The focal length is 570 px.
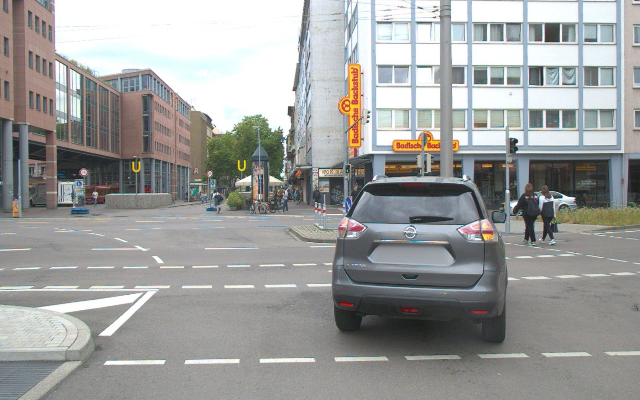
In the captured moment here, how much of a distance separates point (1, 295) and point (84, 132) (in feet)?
244

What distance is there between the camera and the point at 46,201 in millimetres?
52155

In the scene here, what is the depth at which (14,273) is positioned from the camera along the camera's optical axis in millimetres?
10733

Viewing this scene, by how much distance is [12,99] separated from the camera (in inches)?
1825

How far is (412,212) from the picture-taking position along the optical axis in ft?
24.5

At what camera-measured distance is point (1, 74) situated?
4265 centimetres

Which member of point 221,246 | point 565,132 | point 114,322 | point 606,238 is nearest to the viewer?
point 114,322

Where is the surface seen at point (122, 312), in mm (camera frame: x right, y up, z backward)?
(-2529, -1384, -7381)

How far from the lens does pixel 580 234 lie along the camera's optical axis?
19.8m

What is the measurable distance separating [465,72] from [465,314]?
36.1 metres

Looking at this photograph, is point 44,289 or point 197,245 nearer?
point 44,289

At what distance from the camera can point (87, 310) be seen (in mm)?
7491

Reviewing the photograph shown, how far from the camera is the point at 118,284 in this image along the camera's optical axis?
9.40 m

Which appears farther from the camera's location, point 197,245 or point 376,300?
point 197,245

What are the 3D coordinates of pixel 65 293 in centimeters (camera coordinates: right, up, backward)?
(-381, -133, -861)

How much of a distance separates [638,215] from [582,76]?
746 inches

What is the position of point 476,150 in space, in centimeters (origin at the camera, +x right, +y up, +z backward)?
(1065, 323, -3914)

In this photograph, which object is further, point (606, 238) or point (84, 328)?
point (606, 238)

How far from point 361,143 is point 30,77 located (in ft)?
92.8

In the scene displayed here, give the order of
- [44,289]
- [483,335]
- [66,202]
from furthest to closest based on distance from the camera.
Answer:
[66,202], [44,289], [483,335]

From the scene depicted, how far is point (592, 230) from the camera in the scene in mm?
20869

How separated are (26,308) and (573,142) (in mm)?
38811

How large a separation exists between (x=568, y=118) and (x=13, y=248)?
36225mm
